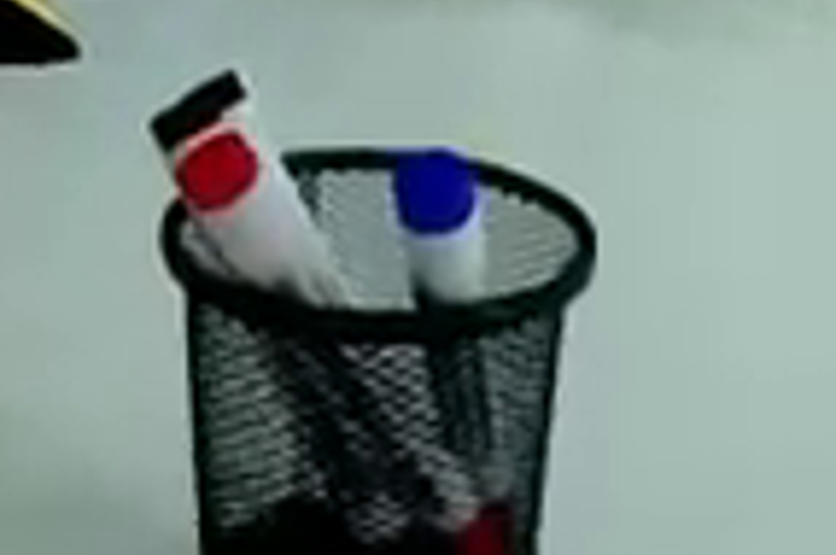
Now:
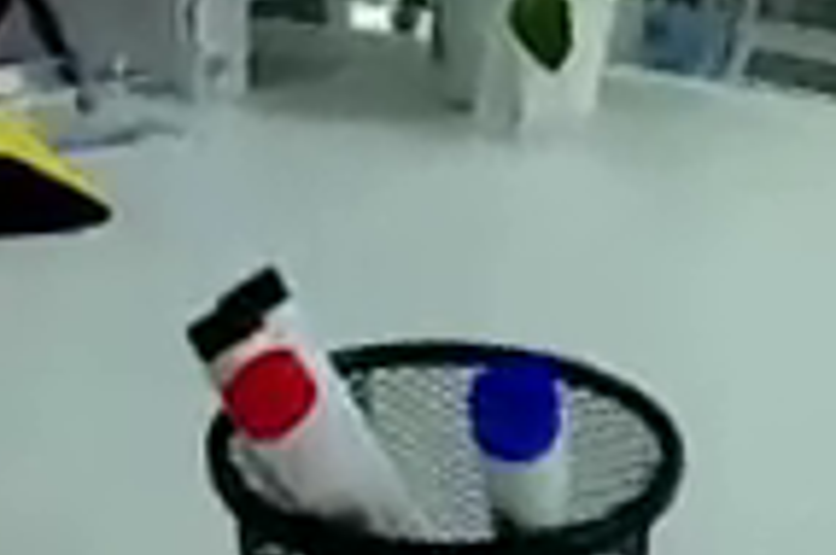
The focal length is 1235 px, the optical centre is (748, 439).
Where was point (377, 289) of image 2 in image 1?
[340, 118]
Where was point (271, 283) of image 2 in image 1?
[230, 84]
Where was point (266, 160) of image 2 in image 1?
[245, 4]
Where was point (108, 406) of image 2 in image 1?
[76, 236]
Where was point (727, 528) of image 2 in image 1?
[667, 367]
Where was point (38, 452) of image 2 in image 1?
[10, 270]
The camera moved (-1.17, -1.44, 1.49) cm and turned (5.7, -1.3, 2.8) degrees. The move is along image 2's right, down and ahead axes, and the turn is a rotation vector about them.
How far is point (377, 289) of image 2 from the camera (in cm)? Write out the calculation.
In image 1: (340, 118)
Lens distortion: too large to triangulate
Estimated depth ≈ 57.0 cm
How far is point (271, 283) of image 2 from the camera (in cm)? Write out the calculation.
In image 1: (230, 84)
Lens distortion: too large to triangulate
Estimated depth ≈ 22.1 cm
